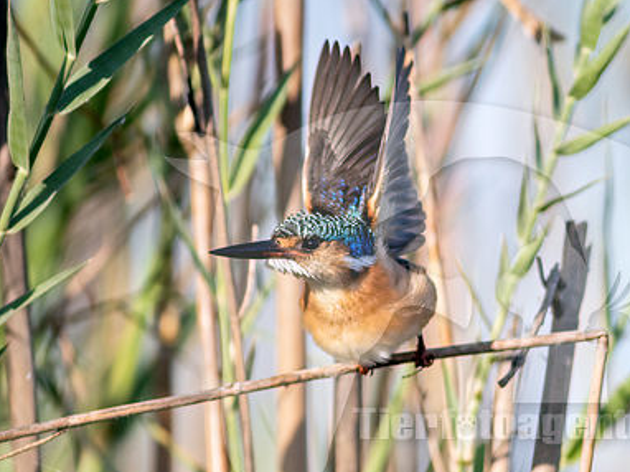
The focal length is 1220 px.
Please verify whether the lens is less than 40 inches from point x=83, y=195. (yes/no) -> yes
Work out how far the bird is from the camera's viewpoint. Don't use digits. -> fifteen inches
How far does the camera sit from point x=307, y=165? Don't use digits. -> fifteen inches
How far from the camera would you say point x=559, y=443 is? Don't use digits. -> sixteen inches
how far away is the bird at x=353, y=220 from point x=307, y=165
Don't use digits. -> one inch
